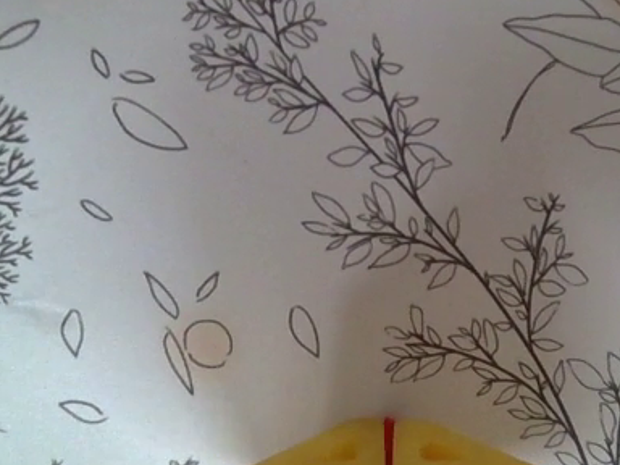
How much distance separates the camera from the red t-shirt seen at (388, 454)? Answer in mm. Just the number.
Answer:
80
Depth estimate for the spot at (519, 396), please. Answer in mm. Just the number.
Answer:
92
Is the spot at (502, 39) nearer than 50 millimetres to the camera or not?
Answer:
No
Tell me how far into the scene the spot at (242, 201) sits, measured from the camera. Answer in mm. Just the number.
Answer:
90
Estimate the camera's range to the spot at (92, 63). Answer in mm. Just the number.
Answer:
88
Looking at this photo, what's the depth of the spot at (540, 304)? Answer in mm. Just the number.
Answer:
89
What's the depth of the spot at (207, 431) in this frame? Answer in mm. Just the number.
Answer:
97
